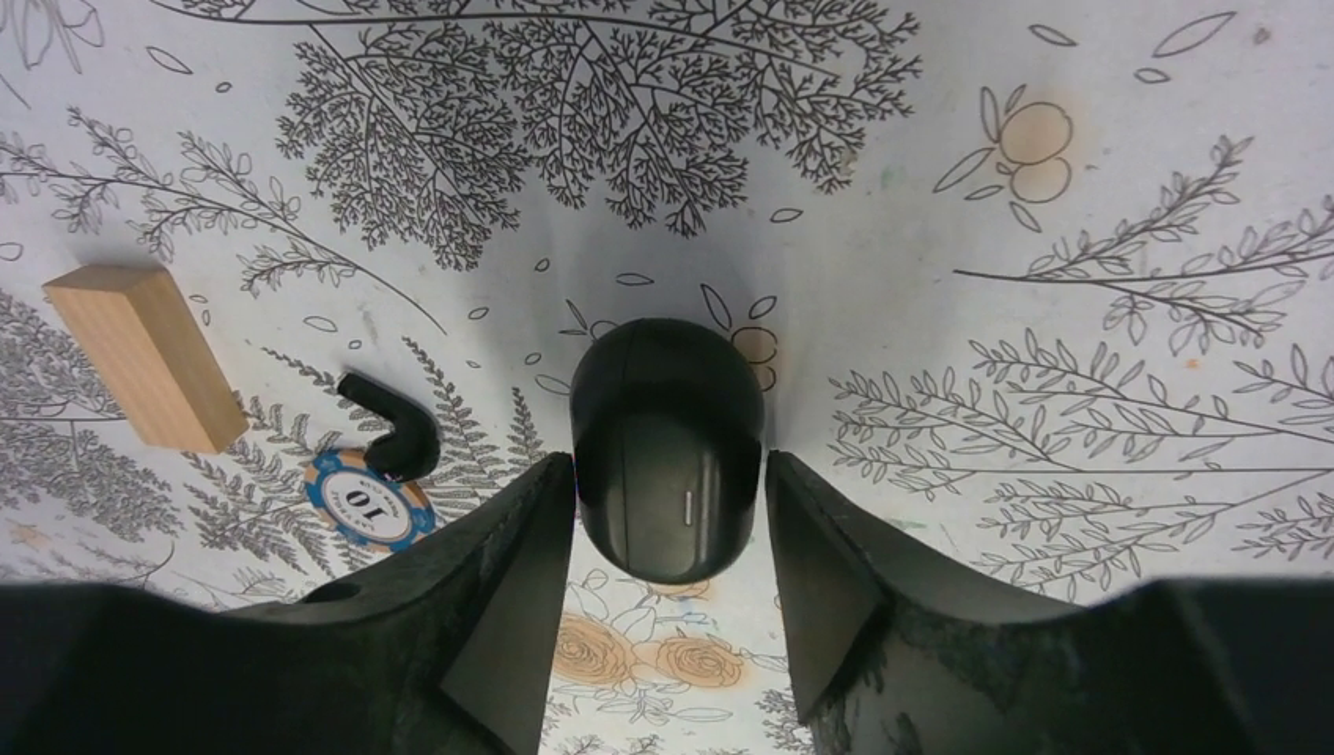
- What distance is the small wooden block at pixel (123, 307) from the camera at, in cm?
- Depth: 15.7cm.
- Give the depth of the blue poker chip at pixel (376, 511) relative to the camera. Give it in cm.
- Roughly 19.8cm from the viewpoint.
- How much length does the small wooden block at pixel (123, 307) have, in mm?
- I make the small wooden block at pixel (123, 307) about 53mm.
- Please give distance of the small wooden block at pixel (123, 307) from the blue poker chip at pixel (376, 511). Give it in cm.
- Just about 8.0cm.
